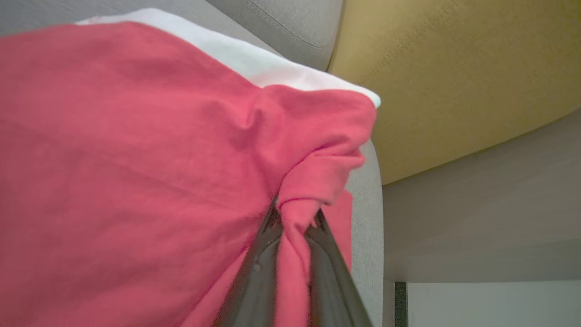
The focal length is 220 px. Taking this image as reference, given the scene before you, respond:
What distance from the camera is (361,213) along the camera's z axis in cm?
26.4

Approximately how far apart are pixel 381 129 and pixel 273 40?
23.9 centimetres

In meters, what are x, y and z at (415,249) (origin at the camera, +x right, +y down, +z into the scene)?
(0.274, 0.149, 0.489)

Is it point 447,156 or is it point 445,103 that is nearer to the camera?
point 445,103

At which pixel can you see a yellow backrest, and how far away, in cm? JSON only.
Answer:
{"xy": [454, 68], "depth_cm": 29.7}

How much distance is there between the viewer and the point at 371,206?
287 mm

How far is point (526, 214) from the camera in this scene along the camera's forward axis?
351 mm

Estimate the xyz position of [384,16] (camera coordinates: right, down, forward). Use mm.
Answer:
(158, -281, 372)

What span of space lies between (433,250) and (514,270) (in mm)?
152

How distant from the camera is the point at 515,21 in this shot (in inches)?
9.47

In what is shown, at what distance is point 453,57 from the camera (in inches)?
11.35

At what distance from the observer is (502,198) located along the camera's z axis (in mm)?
387

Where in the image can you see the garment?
(136, 159)

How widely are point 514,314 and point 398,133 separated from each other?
503 mm

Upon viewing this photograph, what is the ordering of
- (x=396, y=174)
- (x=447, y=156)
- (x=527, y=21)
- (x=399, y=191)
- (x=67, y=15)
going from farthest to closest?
1. (x=399, y=191)
2. (x=396, y=174)
3. (x=447, y=156)
4. (x=527, y=21)
5. (x=67, y=15)

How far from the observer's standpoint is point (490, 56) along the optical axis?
27.4 cm

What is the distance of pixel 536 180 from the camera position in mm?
353

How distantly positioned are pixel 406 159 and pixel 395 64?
19.9cm

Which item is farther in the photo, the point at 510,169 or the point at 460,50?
the point at 510,169
